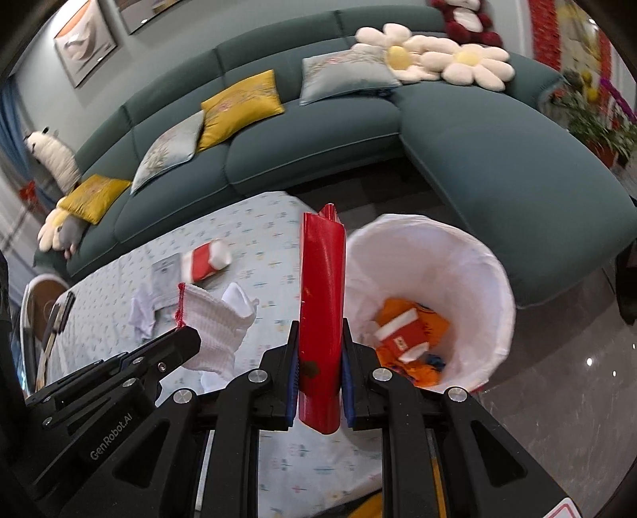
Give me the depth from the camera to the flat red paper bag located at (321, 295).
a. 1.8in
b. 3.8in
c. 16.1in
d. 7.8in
b
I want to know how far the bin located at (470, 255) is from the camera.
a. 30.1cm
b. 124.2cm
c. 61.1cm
a
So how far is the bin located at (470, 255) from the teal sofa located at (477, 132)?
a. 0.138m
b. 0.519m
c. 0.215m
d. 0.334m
b
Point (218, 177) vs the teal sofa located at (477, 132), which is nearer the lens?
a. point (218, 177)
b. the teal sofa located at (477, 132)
b
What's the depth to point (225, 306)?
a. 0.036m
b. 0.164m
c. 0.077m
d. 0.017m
b
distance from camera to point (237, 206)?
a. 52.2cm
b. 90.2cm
a
